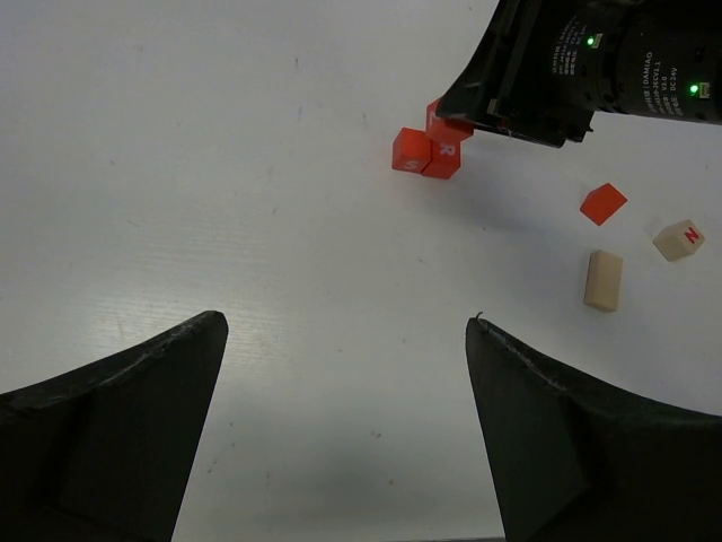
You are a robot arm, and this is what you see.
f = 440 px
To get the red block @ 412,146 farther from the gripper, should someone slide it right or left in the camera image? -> right
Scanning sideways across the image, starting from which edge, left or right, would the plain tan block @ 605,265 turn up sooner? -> right
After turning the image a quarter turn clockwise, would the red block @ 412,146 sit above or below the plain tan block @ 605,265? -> above
